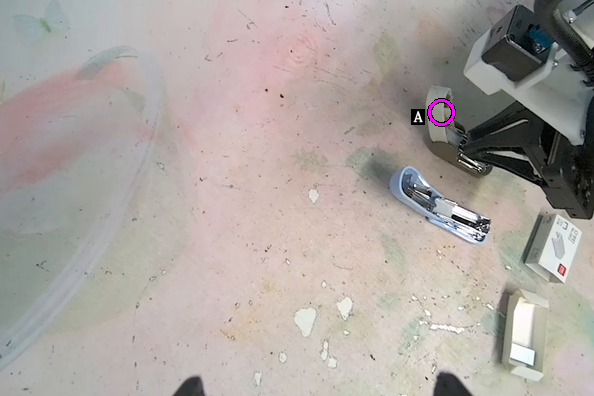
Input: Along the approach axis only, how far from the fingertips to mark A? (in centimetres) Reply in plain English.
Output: Counting only the direction the gripper points, mark A is ahead of the jaw tips by 25.8 centimetres.
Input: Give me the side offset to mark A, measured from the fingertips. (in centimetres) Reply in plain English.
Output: The left-right offset of mark A with respect to the end effector is 11.1 centimetres to the right.
